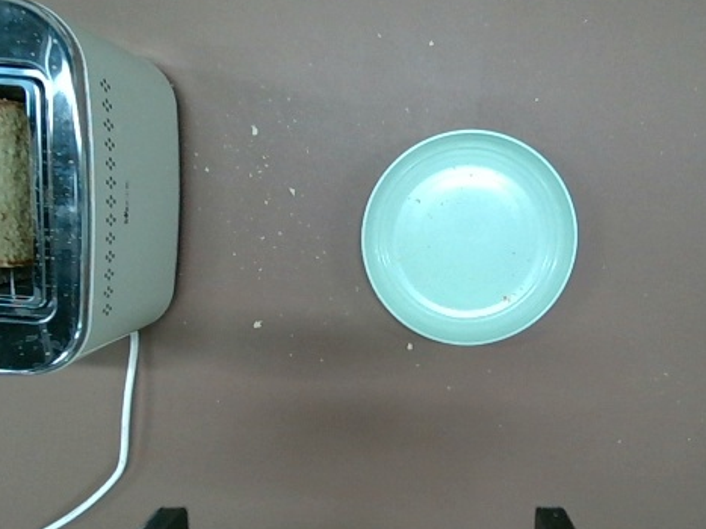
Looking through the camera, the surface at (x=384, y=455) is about 59.1 cm away.
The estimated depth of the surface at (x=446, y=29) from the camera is 54.1 cm.
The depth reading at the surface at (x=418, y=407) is 58.2 cm.
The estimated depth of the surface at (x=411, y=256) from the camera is 56.1 cm.
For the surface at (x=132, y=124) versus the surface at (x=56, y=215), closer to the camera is the surface at (x=56, y=215).
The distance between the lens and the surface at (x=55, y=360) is 41.9 cm.
